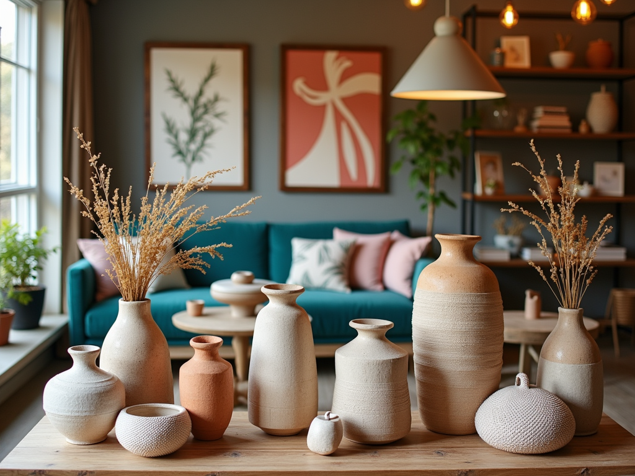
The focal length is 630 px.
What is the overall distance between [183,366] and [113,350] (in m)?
0.17

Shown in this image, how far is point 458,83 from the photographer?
269cm

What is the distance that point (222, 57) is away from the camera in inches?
188

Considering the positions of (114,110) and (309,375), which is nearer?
(309,375)

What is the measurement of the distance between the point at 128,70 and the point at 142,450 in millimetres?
3980

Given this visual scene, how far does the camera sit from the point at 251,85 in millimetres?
4844

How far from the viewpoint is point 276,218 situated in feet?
16.3

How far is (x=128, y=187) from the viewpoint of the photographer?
4898mm

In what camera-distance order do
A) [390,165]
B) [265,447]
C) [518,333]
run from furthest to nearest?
[390,165], [518,333], [265,447]

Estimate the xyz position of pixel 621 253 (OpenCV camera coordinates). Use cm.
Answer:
(227, 12, 471)

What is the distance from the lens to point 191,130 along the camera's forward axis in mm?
4809

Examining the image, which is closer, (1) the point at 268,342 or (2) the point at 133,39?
(1) the point at 268,342

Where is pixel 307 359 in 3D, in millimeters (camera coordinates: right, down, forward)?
(-24, 285, 1483)

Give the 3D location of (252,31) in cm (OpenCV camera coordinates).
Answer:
(-50, -157, 480)

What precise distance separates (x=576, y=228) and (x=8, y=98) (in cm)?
367

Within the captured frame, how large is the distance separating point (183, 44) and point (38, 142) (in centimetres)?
128

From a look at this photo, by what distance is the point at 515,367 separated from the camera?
4.09 metres

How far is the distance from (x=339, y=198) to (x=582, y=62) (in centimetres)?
220

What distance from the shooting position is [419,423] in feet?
5.32

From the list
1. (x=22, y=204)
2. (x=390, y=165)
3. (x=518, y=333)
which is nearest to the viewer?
(x=518, y=333)

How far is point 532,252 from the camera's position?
4.63 m

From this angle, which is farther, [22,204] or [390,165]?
[390,165]

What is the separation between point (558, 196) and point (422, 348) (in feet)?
12.2
